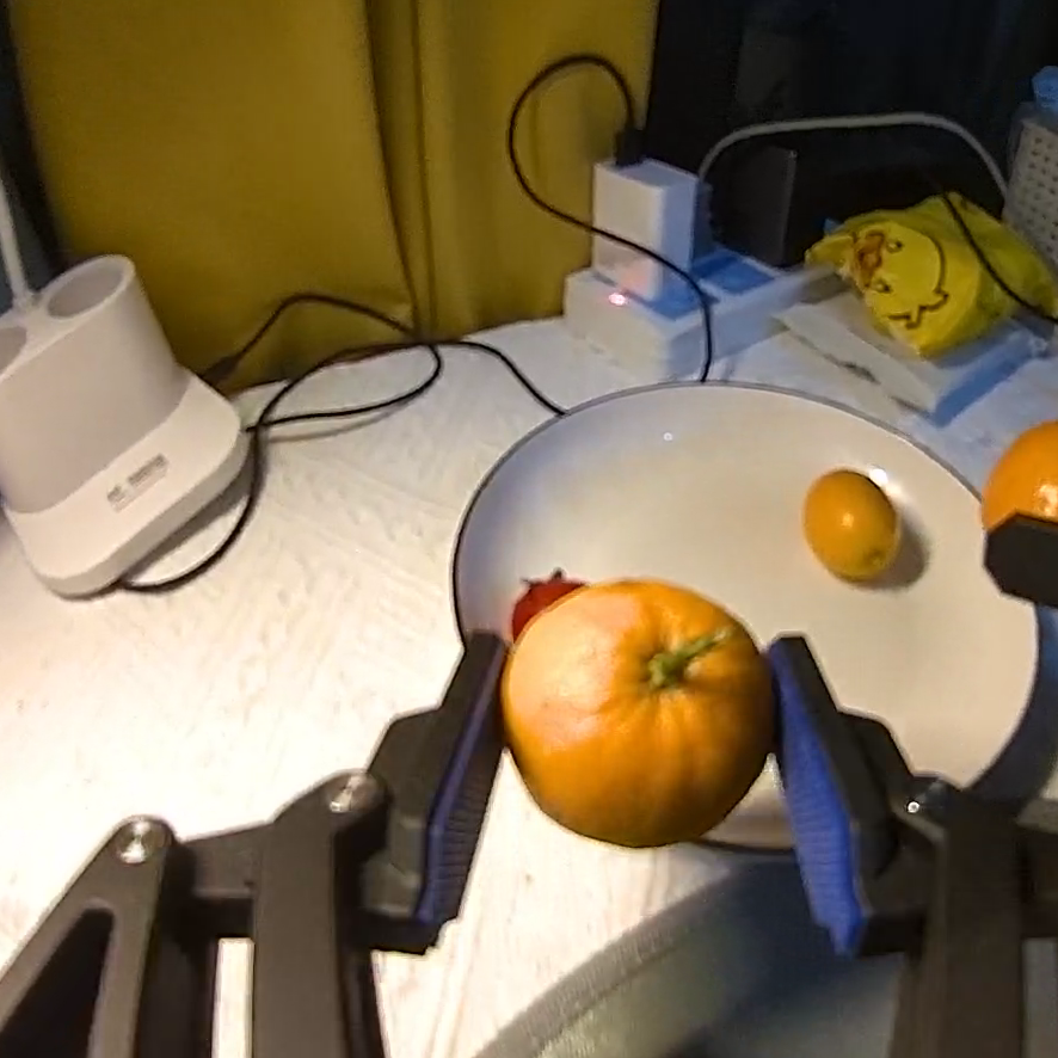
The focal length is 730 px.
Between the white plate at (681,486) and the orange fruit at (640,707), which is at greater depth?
the white plate
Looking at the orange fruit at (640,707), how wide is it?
0.040 metres
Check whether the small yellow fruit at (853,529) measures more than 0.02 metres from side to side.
yes
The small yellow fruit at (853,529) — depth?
0.223 metres
